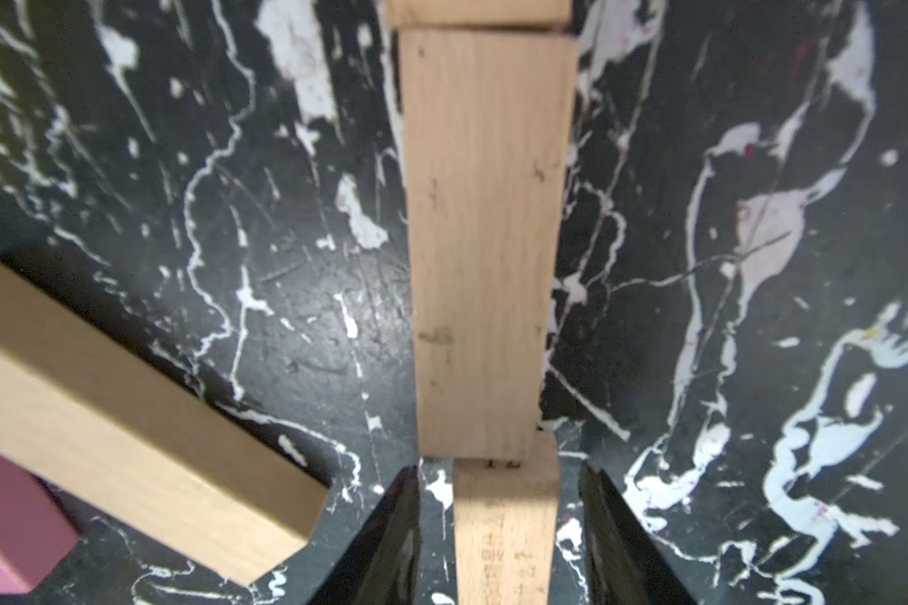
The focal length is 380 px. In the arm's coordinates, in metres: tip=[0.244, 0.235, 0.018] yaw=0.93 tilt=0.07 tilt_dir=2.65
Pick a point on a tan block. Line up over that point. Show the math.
Tan block: pixel (502, 543)
Going straight down, the gripper lands at: (506, 485)
Gap right in the image ~ 0.000 m
Gap up in the image ~ -0.005 m
Image right, in the arm's axes = (cos(yaw), sin(yaw)) = (cos(0.93), sin(0.93)) = (0.598, 0.802)
Image up, in the arm's axes = (-sin(yaw), cos(yaw)) = (-0.802, 0.598)
Move = gap right * image right + gap up * image up = 0.000 * (0.598, 0.802) + (-0.005) * (-0.802, 0.598) = (0.004, -0.003) m
Target = tip + move = (0.244, 0.235) + (0.004, -0.003) = (0.248, 0.232) m
Distance to move = sqrt(0.004**2 + (-0.003)**2) = 0.005 m
Lined up before moving (within 0.02 m)? 0.005 < 0.02, so yes
